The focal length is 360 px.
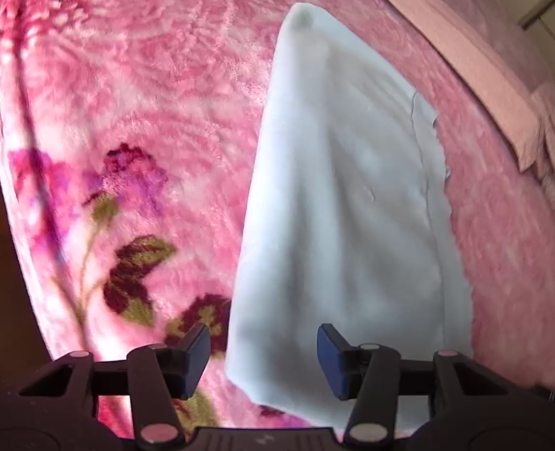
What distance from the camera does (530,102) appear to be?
0.551m

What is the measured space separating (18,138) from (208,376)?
222mm

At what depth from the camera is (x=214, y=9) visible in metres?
0.369

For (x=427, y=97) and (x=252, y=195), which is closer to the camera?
(x=252, y=195)

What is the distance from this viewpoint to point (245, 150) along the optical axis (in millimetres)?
299

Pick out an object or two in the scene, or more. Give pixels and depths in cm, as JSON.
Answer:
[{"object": "pink floral blanket", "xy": [137, 96], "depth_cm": 26.8}, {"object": "pale blue-white garment", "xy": [344, 207], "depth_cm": 29.3}]

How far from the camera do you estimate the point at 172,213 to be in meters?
0.241

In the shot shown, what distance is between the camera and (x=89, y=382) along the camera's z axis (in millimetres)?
74

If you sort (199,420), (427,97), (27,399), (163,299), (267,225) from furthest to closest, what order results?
(427,97), (267,225), (163,299), (199,420), (27,399)

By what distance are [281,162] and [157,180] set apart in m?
0.095

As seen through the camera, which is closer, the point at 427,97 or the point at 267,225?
the point at 267,225

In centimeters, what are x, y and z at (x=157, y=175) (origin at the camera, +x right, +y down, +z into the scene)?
(-8.7, -3.7, 24.8)

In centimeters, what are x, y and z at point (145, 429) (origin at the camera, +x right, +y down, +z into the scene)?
(-2.6, 4.0, 5.8)

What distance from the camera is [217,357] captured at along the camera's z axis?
0.210 m

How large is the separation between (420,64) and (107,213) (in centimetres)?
61.6

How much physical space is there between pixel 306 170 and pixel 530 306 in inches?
17.90

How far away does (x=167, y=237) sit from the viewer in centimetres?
23.2

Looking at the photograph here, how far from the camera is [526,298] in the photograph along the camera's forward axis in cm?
45.4
